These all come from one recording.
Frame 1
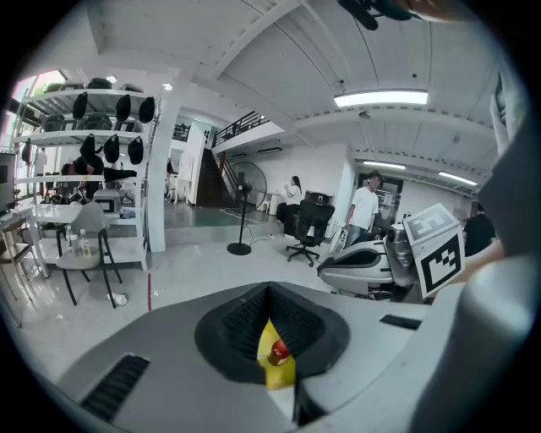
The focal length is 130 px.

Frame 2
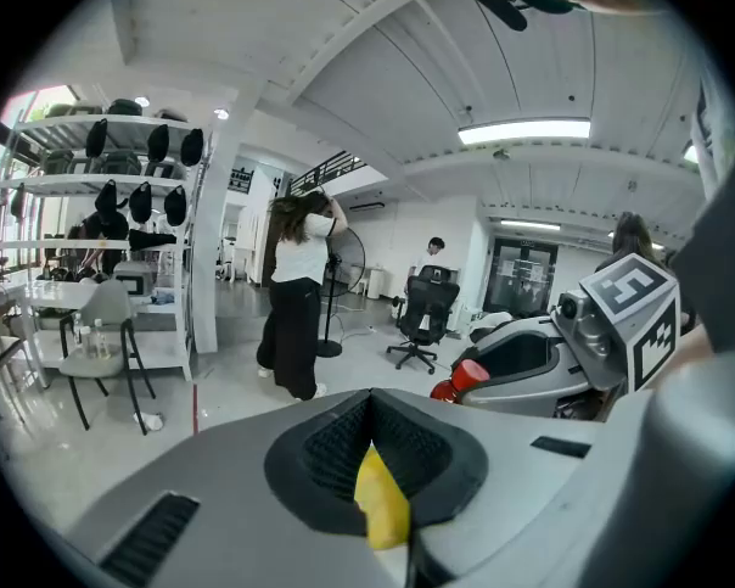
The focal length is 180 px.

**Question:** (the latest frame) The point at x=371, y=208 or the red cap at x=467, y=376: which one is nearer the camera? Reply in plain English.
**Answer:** In the comparison between the point at x=371, y=208 and the red cap at x=467, y=376, the closer to the camera is the red cap at x=467, y=376.

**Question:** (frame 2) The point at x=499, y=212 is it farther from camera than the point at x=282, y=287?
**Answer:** Yes

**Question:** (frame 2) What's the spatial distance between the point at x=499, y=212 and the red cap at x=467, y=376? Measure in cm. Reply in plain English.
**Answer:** The vector from the point at x=499, y=212 to the red cap at x=467, y=376 has a length of 467 centimetres.

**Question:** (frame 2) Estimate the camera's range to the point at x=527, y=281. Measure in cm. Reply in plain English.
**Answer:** The point at x=527, y=281 is at a depth of 426 centimetres.

